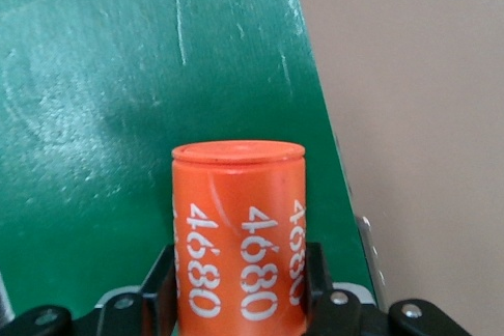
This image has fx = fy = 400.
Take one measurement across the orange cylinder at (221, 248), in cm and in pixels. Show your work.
Real size ≈ 4.3 cm
Edge pixels: (175, 249), (305, 248)
Size in the image = √((305 − 175)² + (249 − 248)²) = 130 px
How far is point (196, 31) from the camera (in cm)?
16.9
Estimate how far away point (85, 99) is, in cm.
16.1
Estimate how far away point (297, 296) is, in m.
0.129
